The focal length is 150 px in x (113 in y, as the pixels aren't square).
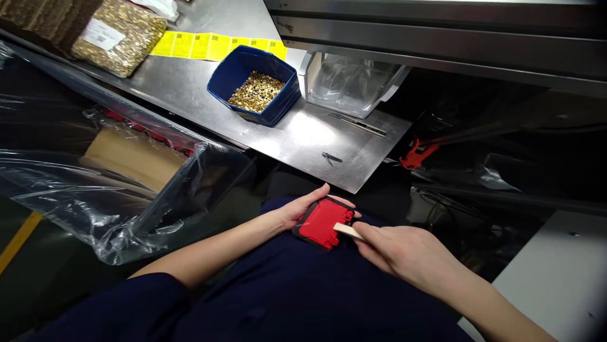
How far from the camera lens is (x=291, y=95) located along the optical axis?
0.351 meters

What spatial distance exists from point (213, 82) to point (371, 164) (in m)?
0.439

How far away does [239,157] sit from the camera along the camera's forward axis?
45.8cm

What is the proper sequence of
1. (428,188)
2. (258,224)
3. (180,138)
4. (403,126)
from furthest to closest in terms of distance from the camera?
(428,188), (403,126), (180,138), (258,224)

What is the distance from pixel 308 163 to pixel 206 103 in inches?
13.76

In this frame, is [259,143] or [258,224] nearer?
[258,224]

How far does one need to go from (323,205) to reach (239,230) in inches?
6.32

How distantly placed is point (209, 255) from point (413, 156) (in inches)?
22.54

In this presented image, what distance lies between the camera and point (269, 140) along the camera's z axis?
401 millimetres

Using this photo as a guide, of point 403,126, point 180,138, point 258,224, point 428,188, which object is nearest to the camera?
point 258,224

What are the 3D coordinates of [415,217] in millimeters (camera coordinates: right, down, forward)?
(699, 407, 992)

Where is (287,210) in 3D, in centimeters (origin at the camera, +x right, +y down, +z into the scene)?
(-4.0, 9.6, 27.4)

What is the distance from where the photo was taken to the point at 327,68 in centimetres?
37.1

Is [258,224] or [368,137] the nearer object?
[258,224]

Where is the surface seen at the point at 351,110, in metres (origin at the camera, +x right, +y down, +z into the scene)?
(0.105, -0.200, 0.380)

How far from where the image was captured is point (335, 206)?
0.881 ft

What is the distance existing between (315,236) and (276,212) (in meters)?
0.086

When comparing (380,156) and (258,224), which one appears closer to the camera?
(258,224)

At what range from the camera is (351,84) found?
367mm

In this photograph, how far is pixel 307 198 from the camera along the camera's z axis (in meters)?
0.264

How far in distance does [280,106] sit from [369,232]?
36.9cm

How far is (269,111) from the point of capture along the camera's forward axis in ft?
1.071

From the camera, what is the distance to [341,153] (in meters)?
0.391
